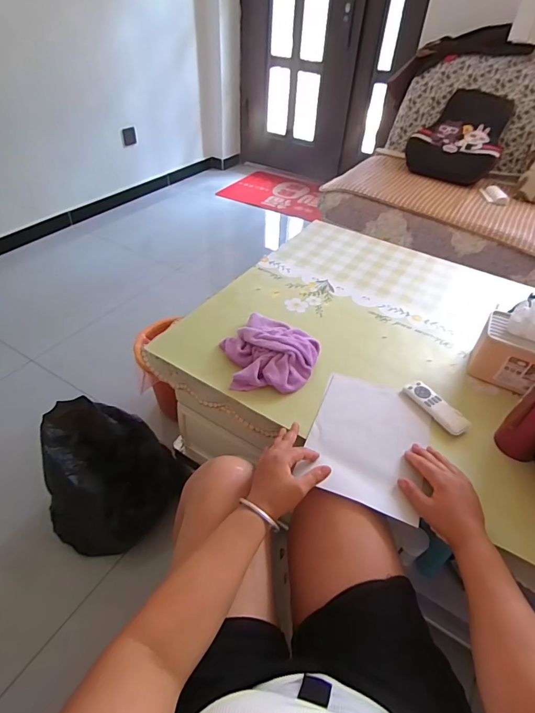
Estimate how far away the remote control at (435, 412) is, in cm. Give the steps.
Edge pixels: (409, 384), (464, 433)
Physical span parallel to the image plane ~ 13.2 cm
Span in pixels = sqrt((464 - 409)**2 + (433 - 384)**2) = 74 px
Focal length ~ 390 px
Distance from the camera = focal length * physical span / span in pixels = 390 * 13.2 / 74 = 69.6 cm
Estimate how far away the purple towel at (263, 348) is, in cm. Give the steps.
Edge pixels: (219, 346), (320, 346)
Physical span parallel to the image plane ~ 19.5 cm
Span in pixels = 320 - 219 = 101 px
Distance from the camera = focal length * physical span / span in pixels = 390 * 19.5 / 101 = 75.3 cm
